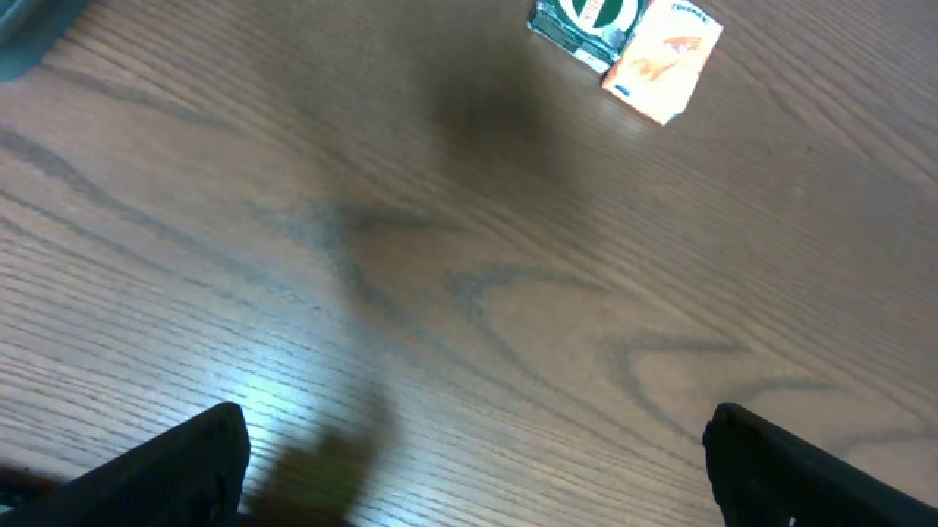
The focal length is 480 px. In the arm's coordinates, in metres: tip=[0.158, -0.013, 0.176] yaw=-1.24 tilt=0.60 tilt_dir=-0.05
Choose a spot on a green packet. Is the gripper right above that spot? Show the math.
Green packet: at (588, 27)
Going straight down, the gripper lands at: (389, 351)
Offset right in the picture ~ 0.112 m
Offset up in the picture ~ 0.198 m
Picture right, in the arm's axes = (cos(yaw), sin(yaw)) = (cos(-1.24), sin(-1.24)) = (0.325, -0.946)
Picture up, in the arm's axes = (-sin(yaw), cos(yaw)) = (0.946, 0.325)
Move = offset right * picture right + offset up * picture up = 0.112 * (0.325, -0.946) + 0.198 * (0.946, 0.325) = (0.224, -0.042) m
Target = tip + move = (0.158, -0.013) + (0.224, -0.042) = (0.382, -0.055) m
Distance to move = sqrt(0.224**2 + (-0.042)**2) = 0.228 m
Lined up (within 0.02 m)? 0.228 >= 0.02, so no
